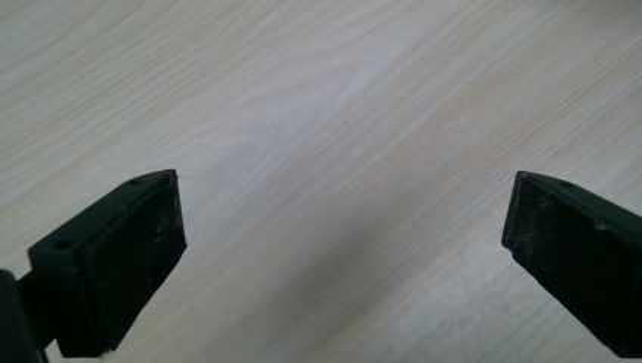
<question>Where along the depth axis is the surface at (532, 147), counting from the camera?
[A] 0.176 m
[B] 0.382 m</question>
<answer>A</answer>
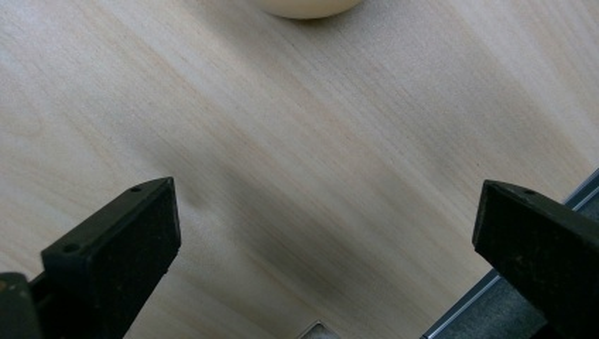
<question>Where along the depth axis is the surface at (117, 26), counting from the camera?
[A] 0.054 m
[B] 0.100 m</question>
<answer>B</answer>
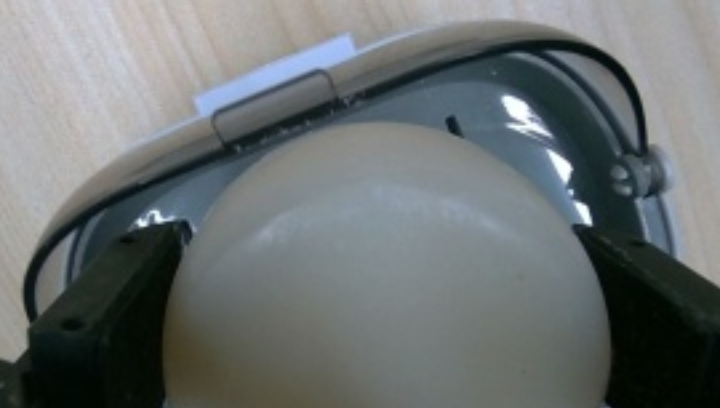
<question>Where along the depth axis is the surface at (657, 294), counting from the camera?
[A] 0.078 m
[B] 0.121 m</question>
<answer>A</answer>
